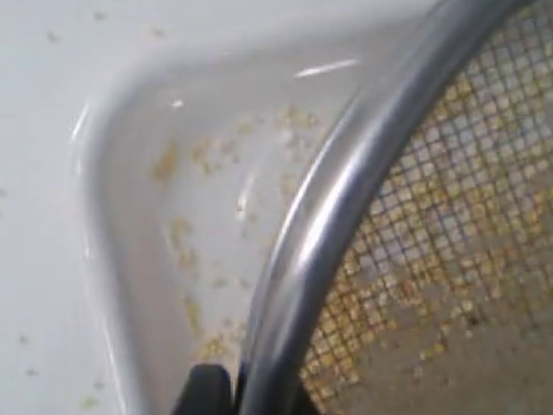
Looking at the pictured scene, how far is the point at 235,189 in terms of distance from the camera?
17.0 cm

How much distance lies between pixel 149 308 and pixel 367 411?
0.06 metres

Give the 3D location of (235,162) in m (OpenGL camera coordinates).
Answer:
(-0.010, 0.010, -0.169)

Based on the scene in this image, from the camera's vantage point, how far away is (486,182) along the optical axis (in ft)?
0.56

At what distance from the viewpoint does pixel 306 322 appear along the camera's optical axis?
0.09 meters

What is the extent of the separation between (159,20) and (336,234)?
9.1cm

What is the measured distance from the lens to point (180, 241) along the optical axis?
0.555ft

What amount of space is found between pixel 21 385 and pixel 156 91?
2.98 inches

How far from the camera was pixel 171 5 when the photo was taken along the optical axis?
16.4cm

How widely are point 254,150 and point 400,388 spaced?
0.06 m

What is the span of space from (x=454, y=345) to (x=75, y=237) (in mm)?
91

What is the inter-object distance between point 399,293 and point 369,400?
26 mm

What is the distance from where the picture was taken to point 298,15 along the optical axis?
0.17 m

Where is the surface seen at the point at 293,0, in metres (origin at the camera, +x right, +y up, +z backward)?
(0.004, 0.047, -0.167)

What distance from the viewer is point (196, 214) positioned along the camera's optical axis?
16.9cm

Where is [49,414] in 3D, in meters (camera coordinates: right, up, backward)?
(-0.054, -0.049, -0.170)

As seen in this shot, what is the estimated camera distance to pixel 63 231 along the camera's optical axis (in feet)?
0.55

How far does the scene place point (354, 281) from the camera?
0.17 m
